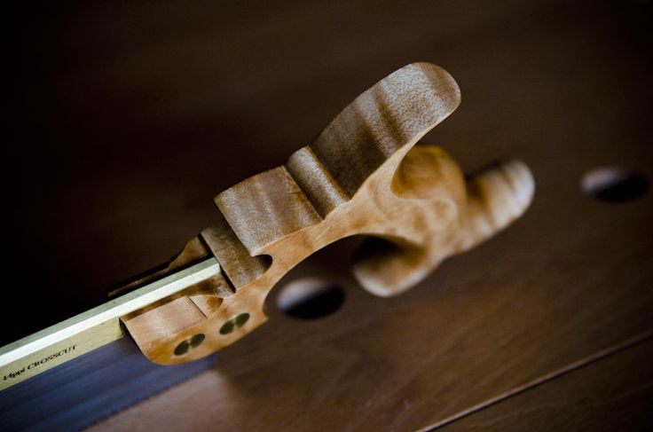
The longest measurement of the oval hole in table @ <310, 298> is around 0.8 inches.
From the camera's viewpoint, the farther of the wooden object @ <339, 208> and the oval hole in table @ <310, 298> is the oval hole in table.
